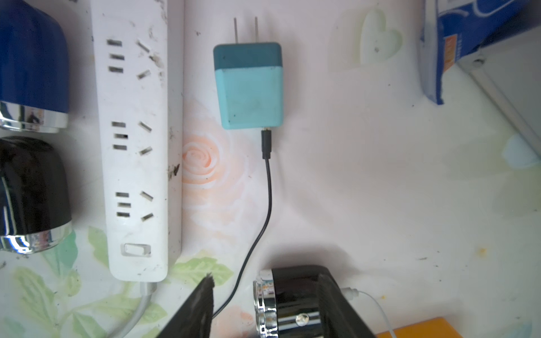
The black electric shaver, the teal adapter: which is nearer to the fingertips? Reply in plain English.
When the black electric shaver and the teal adapter are compared by distance to the fingertips, the closer is the black electric shaver.

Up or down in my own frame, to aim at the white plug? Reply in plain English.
Aiming the end effector at the white plug requires, in the camera image, a move down.

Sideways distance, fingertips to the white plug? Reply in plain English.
Taken left-right from the claw, the white plug is located 79 mm right.

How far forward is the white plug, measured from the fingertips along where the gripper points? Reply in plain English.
The approach-axis offset between the TCP and the white plug is 53 mm.

